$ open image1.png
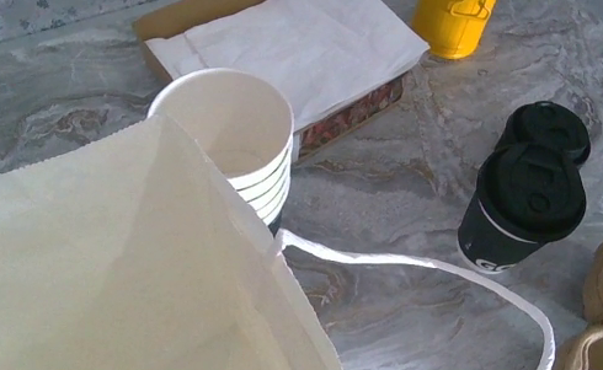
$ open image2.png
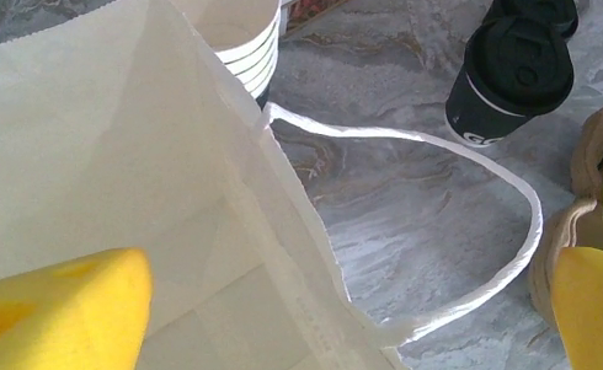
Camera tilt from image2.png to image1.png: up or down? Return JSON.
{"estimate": "up"}

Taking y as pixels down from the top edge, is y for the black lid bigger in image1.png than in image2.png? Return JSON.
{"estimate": "yes"}

